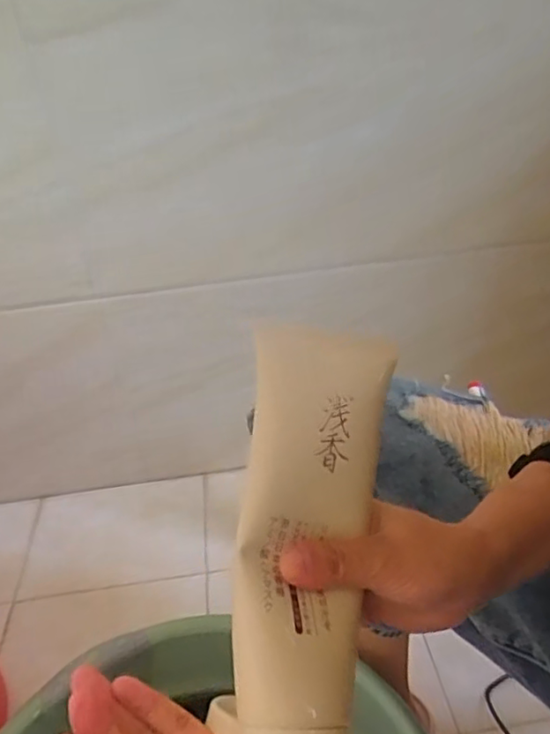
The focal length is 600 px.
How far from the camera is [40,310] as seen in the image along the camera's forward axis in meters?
0.955

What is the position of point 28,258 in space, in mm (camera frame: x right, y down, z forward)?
(-370, -161, 918)

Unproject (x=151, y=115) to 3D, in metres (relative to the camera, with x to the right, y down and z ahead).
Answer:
(-0.170, -0.345, 0.842)

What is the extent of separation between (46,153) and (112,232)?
0.448 ft

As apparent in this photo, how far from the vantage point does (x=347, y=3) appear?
81.1 centimetres

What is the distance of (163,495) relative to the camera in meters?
1.133

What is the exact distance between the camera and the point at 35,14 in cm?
77.1

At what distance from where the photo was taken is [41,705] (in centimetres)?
59.7

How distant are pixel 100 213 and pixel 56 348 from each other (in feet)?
0.771

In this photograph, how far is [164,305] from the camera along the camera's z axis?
38.31 inches

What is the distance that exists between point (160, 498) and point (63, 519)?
174 millimetres

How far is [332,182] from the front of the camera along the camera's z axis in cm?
94.3

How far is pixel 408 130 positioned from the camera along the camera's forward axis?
93.0cm

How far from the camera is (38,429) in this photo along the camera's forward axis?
1.073 metres

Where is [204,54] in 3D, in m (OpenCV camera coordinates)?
(-0.091, -0.408, 0.803)

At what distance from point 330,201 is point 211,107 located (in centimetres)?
22.7

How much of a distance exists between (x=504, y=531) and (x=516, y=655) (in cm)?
23.0

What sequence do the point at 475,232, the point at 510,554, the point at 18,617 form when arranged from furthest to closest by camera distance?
the point at 475,232, the point at 18,617, the point at 510,554

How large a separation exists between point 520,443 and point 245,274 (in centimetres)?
57.3

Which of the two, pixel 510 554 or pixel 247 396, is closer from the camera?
pixel 510 554

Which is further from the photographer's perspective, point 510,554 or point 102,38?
point 102,38

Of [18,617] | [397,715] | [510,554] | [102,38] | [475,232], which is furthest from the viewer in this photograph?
[475,232]
